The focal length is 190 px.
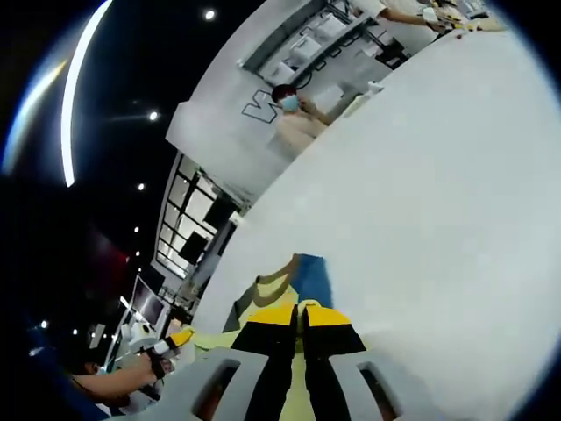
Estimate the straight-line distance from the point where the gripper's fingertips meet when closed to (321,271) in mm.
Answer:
107

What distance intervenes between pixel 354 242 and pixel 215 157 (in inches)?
112.81

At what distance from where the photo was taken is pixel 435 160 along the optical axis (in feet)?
0.558

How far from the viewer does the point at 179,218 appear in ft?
13.737

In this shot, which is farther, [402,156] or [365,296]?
[402,156]

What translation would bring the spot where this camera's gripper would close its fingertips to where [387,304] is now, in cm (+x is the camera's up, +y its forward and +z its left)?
(-1.6, 0.4, -7.0)

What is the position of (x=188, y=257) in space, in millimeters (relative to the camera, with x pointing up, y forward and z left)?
(-598, 2688, 1678)

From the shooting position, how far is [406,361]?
0.084 metres

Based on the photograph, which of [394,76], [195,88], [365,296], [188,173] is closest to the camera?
[365,296]

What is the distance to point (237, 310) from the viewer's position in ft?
1.177

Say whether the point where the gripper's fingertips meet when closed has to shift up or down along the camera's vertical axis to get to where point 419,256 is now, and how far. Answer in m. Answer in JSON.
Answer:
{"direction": "up", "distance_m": 0.024}

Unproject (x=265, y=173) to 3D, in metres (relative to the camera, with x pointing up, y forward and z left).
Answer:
(0.706, 2.689, 0.390)

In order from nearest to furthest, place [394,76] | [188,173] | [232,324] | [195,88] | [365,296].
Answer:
[365,296] < [232,324] < [394,76] < [195,88] < [188,173]

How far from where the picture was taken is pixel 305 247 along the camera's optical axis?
0.315m

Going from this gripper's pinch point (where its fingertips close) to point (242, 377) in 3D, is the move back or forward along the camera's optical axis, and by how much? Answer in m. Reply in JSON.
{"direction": "back", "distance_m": 0.083}

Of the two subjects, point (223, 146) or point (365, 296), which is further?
point (223, 146)

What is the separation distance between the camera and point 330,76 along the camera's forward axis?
1.842m

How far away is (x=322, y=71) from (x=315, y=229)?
247.9 cm

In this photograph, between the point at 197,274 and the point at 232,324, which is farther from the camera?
the point at 197,274

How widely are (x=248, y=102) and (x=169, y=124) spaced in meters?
1.419

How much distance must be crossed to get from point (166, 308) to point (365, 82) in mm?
1982

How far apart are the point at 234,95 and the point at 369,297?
111.67 inches

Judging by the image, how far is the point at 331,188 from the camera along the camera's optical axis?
0.380 meters

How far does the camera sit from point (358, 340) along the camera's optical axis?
66 mm

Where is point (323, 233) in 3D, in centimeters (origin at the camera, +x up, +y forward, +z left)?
(-2.1, 29.6, -5.0)

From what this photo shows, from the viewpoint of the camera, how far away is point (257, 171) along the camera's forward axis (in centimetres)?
267.7

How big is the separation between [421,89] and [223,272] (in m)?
0.935
